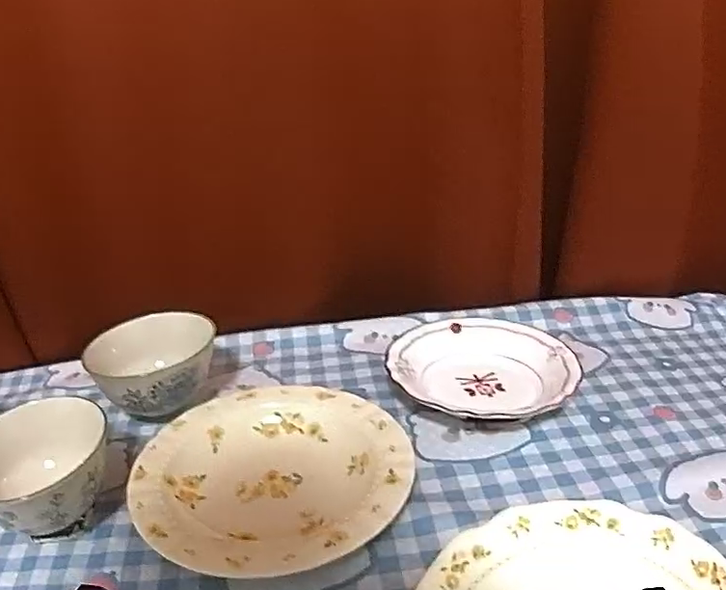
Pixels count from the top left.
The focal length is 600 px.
### Taking 0.3 m as the threshold, is pixel (492, 243) beyond it from the camera? Yes or no?
Yes

### Which has the larger distance to the camera, pixel (462, 264) or pixel (39, 99)?
The more distant is pixel (462, 264).

### Would you say pixel (276, 395) sits under 0.8 m away from the camera? Yes or no?
Yes

### Tell me how far into the scene pixel (432, 350) sits, measured from the camera.
It's 0.570 m away.

### What's the depth to pixel (525, 450)?
Approximately 0.453 m.

### How much distance separates the camera from pixel (61, 253)?
Roughly 0.578 m from the viewpoint.

### How far is pixel (432, 350) to pixel (276, 395)?
~0.167 m

### Based on this photo, what's the distance between pixel (462, 264) and pixel (525, 450)?
Looks like 0.256 m.

